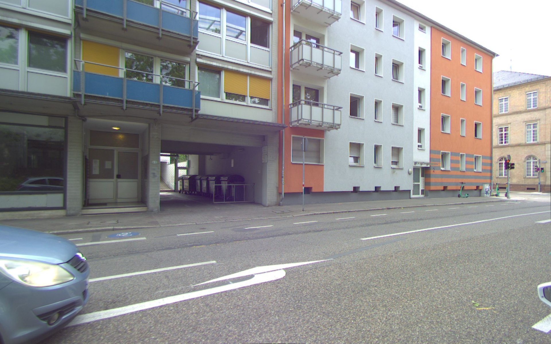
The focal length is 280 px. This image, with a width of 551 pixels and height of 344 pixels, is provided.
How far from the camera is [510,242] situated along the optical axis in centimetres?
633

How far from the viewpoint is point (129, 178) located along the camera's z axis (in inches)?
505

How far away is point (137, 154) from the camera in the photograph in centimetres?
1298

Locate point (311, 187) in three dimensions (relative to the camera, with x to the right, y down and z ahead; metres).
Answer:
(1.81, 0.70, 14.95)

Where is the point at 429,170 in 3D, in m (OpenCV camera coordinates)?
(11.13, -0.21, 20.67)

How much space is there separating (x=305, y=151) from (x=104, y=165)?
952cm

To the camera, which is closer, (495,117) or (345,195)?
(345,195)

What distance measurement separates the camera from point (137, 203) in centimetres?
1298

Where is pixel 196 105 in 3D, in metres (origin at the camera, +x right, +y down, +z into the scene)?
(-3.04, -2.45, 10.56)

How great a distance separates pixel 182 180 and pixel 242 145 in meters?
7.60

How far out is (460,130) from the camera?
23262 millimetres

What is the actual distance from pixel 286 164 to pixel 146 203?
21.4 ft

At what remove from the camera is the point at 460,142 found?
2297 cm

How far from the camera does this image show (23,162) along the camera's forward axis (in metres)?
19.6

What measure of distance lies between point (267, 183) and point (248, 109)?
11.4 ft

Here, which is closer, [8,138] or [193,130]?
[193,130]

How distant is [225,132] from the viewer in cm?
1318

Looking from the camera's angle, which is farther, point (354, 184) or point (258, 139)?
point (354, 184)

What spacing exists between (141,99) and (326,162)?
31.5ft

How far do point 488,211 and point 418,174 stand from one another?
8.68m

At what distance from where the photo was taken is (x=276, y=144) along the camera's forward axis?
45.9 feet

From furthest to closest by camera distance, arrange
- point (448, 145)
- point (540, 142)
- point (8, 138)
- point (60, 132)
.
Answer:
1. point (540, 142)
2. point (448, 145)
3. point (8, 138)
4. point (60, 132)

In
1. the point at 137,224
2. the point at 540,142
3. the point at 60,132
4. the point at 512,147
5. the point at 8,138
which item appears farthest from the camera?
the point at 512,147
